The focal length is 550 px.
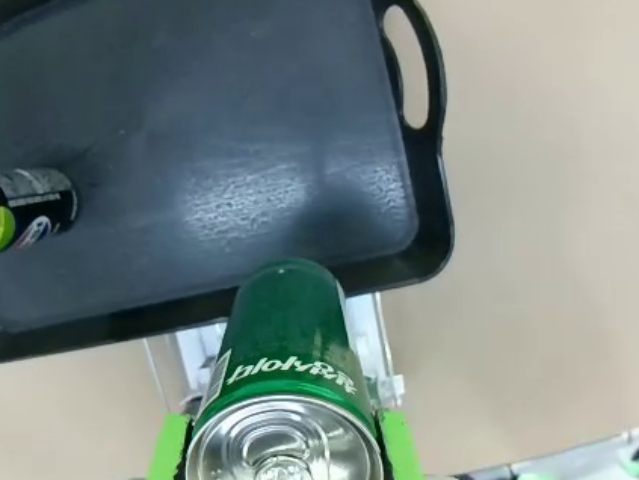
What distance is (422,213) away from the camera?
0.40 metres

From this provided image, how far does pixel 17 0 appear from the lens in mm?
366

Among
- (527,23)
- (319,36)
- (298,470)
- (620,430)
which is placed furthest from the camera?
(620,430)

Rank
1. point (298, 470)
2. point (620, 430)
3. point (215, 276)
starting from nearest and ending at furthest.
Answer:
point (298, 470) → point (215, 276) → point (620, 430)

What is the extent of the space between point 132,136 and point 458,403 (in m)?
0.43

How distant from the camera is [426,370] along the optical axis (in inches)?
22.55

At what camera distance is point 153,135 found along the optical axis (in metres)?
0.40

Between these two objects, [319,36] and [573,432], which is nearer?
[319,36]

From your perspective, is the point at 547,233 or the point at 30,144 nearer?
the point at 30,144

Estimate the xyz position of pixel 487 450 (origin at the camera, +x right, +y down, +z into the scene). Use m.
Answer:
(0.196, 0.240, 0.583)

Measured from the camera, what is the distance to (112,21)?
386 mm

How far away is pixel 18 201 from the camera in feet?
1.07

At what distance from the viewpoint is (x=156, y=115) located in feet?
1.30

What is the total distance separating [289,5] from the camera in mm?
380

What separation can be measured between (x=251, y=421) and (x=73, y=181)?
0.35 m

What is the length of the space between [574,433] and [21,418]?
69.0cm

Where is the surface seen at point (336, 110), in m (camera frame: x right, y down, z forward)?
(0.012, -0.093, 0.390)

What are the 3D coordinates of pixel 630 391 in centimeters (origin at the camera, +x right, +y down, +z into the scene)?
(37.1, 17.4, 56.4)

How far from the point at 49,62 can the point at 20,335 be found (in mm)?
232

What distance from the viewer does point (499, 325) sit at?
56.2cm

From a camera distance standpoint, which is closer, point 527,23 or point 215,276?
point 215,276

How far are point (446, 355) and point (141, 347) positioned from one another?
337 millimetres

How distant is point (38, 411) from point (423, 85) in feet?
1.95
